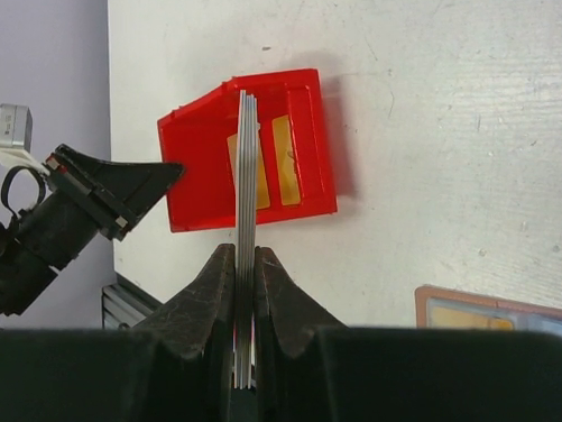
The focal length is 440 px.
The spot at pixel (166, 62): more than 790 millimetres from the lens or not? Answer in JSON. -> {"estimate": false}
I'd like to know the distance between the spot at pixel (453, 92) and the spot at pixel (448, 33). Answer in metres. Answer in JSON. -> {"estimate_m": 0.041}
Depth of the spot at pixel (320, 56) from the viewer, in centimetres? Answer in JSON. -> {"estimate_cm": 38.6}
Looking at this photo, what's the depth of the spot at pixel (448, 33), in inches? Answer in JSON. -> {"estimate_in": 12.0}
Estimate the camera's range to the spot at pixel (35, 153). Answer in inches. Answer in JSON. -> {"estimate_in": 27.6}
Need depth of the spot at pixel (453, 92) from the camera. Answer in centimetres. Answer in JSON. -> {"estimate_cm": 30.6}
